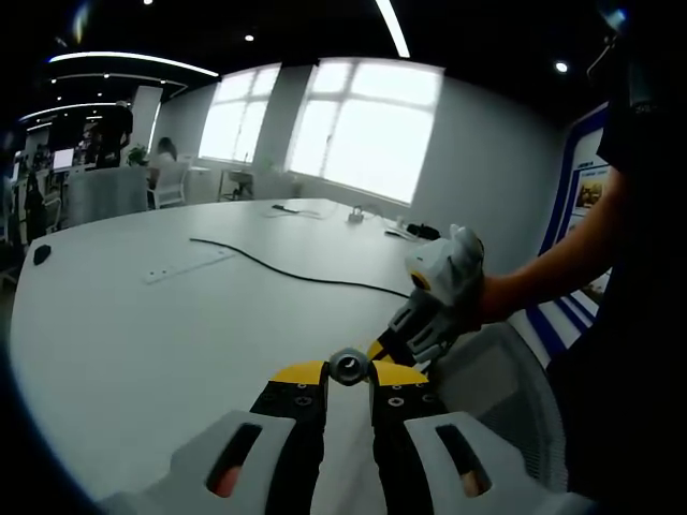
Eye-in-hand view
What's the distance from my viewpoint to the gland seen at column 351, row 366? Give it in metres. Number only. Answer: 0.12
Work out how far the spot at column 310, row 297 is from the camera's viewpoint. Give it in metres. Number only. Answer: 0.53
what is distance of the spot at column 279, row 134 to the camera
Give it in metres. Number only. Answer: 2.89
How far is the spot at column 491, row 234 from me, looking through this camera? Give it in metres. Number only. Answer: 2.11
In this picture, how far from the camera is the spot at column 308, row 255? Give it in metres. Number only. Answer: 0.76
